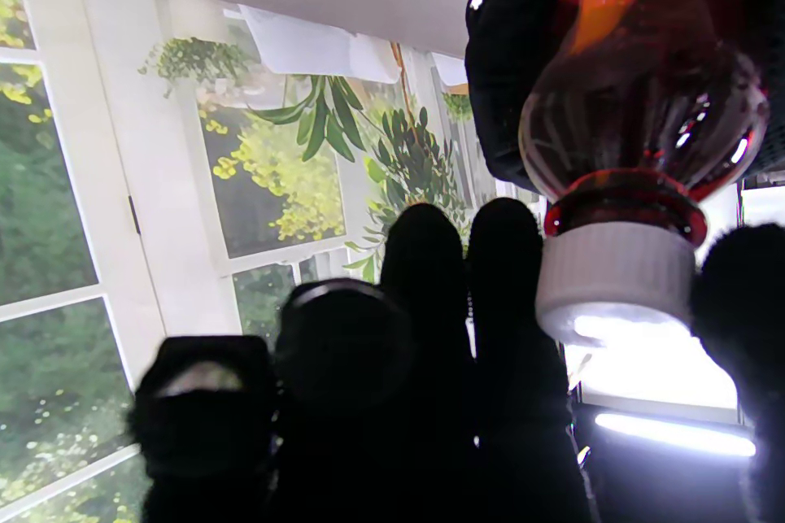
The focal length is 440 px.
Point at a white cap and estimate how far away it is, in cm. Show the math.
Location: (615, 281)
Edge pixels: (610, 339), (621, 222)
Size in the image = √((621 − 610)² + (339 − 222)²) = 118 px
Real size ≈ 2.2 cm
Distance = focal length × real size ÷ size in the image = 440 × 2.2 ÷ 118 = 8.2 cm
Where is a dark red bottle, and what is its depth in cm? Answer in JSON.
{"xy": [639, 113], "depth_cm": 8.7}
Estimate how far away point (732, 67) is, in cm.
8.7
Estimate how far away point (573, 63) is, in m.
0.093
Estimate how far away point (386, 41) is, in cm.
73.4
